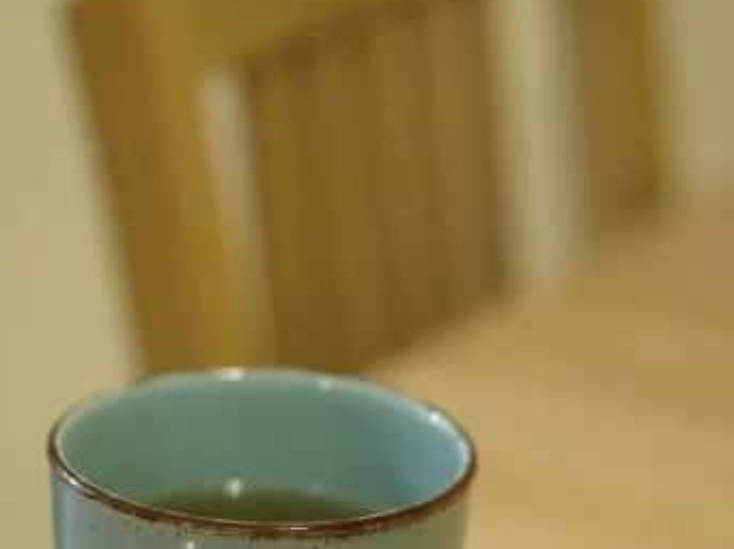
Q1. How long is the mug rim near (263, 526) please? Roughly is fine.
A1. Around 83 millimetres, longest side.

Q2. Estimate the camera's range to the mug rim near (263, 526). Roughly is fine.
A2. About 526 millimetres from the camera.

